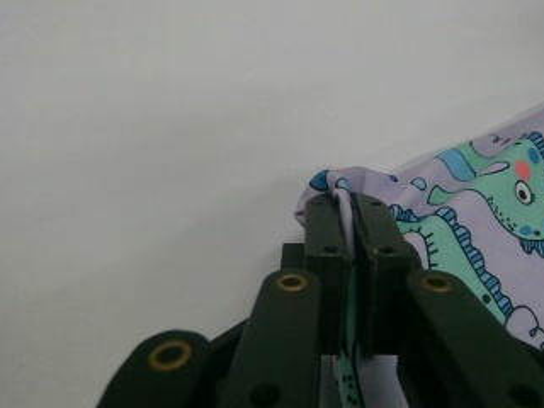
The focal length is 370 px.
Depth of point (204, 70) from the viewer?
About 176 millimetres

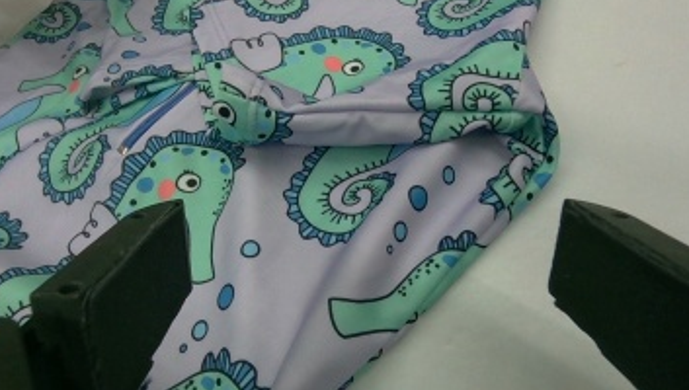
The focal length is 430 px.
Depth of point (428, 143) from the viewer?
About 152 millimetres

